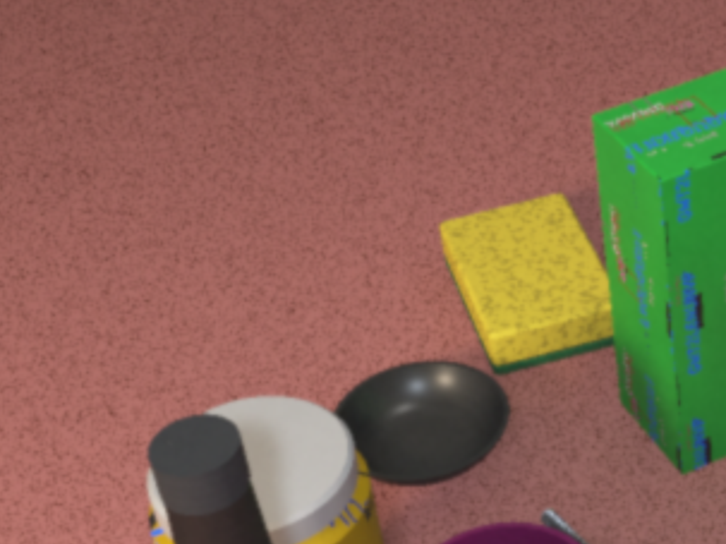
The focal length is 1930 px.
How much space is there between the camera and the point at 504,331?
982 millimetres

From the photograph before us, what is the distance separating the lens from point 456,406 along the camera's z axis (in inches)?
38.27

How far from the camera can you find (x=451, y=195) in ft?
3.729

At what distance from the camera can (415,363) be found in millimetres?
981

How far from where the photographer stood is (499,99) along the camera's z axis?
1215 millimetres

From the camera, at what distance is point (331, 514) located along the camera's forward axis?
0.745 meters
